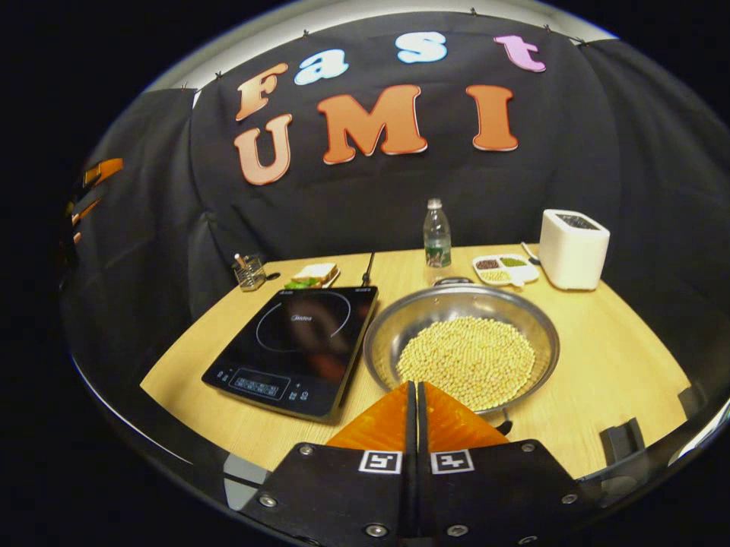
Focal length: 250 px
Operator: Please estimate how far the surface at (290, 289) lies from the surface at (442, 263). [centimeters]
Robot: 36.2 cm
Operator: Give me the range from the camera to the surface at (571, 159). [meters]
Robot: 0.535 m
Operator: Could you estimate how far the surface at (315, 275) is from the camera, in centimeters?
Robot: 64.2 cm
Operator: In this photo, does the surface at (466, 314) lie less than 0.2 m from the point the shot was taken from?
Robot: no
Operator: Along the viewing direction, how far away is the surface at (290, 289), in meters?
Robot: 0.566 m
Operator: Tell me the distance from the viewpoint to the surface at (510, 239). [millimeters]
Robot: 767 mm
